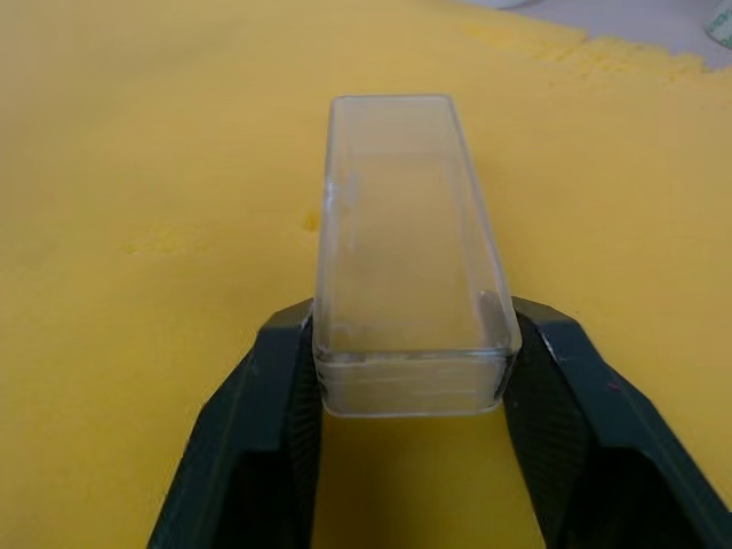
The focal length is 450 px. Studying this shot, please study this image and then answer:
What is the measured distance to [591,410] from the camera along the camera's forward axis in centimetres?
6.1

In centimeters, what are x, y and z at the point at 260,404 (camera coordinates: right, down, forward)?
(-1.5, 1.9, 6.3)

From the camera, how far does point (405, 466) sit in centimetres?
8.0

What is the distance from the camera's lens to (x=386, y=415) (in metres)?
0.081

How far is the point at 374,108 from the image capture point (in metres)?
0.125

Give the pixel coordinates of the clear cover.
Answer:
(406,245)

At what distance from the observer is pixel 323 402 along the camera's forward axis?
8.1 centimetres

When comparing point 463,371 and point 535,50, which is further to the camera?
point 535,50

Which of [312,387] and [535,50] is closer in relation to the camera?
[312,387]

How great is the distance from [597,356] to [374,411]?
0.038m

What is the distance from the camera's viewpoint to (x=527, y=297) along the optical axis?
0.105 m

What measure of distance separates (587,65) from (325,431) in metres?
0.202

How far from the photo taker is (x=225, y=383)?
0.067 metres

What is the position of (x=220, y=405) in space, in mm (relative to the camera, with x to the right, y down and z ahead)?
(-21, 19, 64)

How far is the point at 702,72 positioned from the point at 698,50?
0.083 m

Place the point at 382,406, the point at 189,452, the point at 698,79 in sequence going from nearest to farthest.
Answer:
1. the point at 189,452
2. the point at 382,406
3. the point at 698,79

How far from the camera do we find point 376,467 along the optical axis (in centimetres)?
8.0

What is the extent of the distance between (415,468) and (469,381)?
0.018 metres
